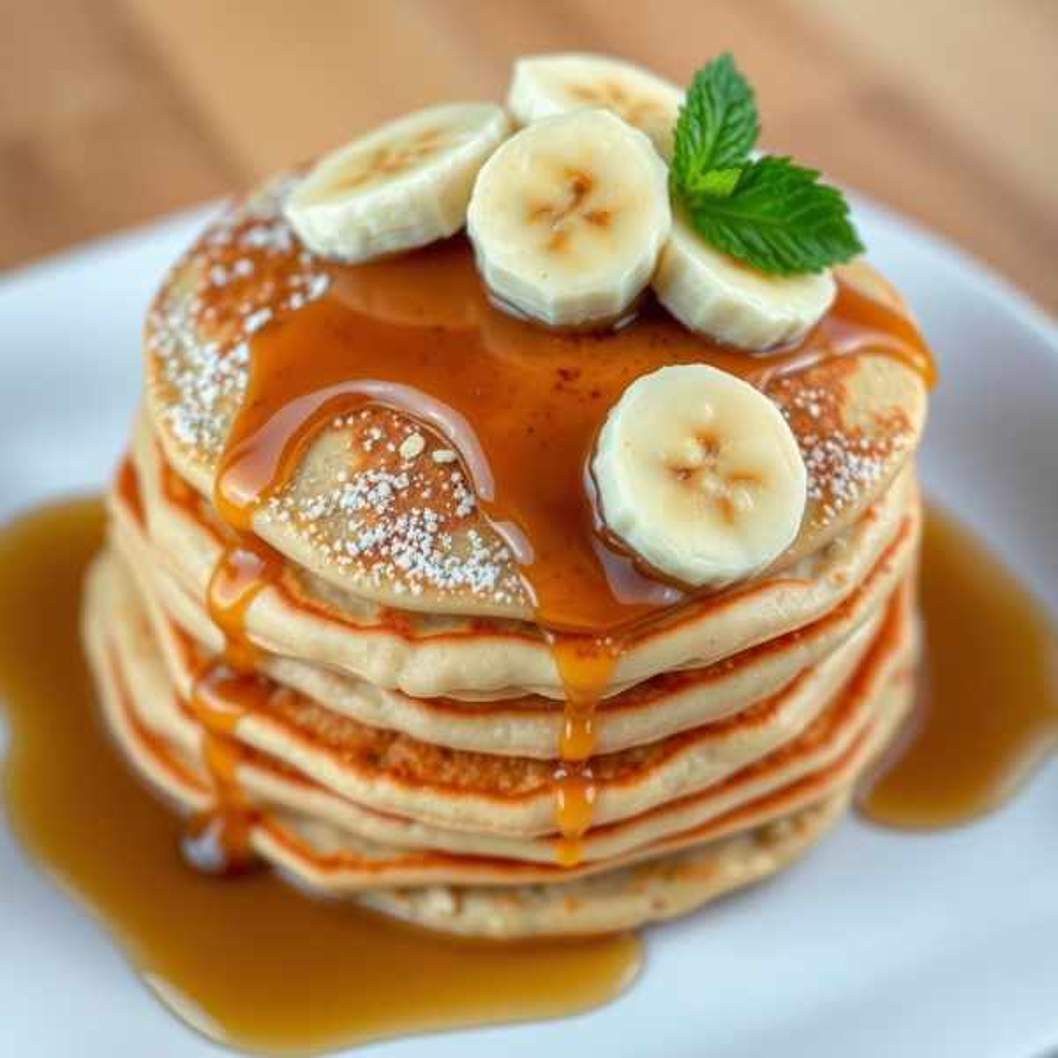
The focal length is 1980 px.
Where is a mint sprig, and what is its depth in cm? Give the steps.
Pixel: (752, 187)
Edges: (686, 99), (819, 270)
Apparent size = sqrt((819 - 686)**2 + (270 - 99)**2) = 217 px
True size ~ 3.1 cm
Depth = focal length * true size / apparent size = 1980 * 3.1 / 217 = 28.3 cm
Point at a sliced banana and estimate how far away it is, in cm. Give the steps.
Pixel: (700, 475)
Edges: (635, 381), (764, 568)
Apparent size = sqrt((764 - 635)**2 + (568 - 381)**2) = 227 px
True size ~ 3.0 cm
Depth = focal length * true size / apparent size = 1980 * 3.0 / 227 = 26.2 cm
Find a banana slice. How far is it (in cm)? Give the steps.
Pixel: (397, 184)
Edges: (300, 238), (508, 120)
Apparent size = sqrt((508 - 300)**2 + (238 - 120)**2) = 239 px
True size ~ 3.5 cm
Depth = focal length * true size / apparent size = 1980 * 3.5 / 239 = 29.0 cm
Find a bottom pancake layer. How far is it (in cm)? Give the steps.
Pixel: (508, 880)
Edges: (141, 774), (826, 824)
Apparent size = sqrt((826 - 141)**2 + (824 - 774)**2) = 687 px
True size ~ 10.5 cm
Depth = focal length * true size / apparent size = 1980 * 10.5 / 687 = 30.3 cm
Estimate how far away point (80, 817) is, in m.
0.32
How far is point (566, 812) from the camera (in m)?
0.28
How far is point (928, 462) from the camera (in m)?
0.38
